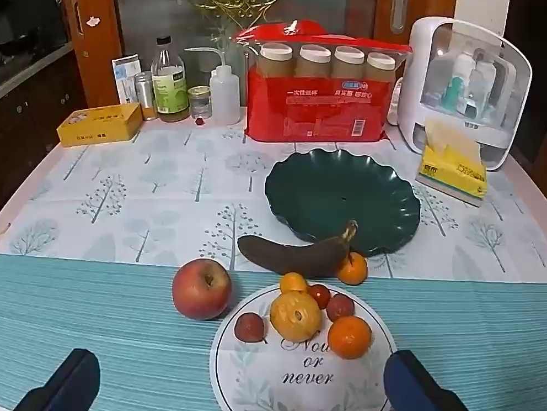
### how far the blackened banana @ (295, 256) from the empty dark green scalloped plate @ (342, 200)
Round it.
About 7in

### check: width of the red apple @ (202, 289) < 1in?
No

### The blackened banana @ (295, 256) vs the empty dark green scalloped plate @ (342, 200), which is nearer the lens?
The blackened banana

### Compare the depth of the yellow tin @ (100, 126) and the tissue pack @ (452, 164); which is closer to the camera?
The tissue pack

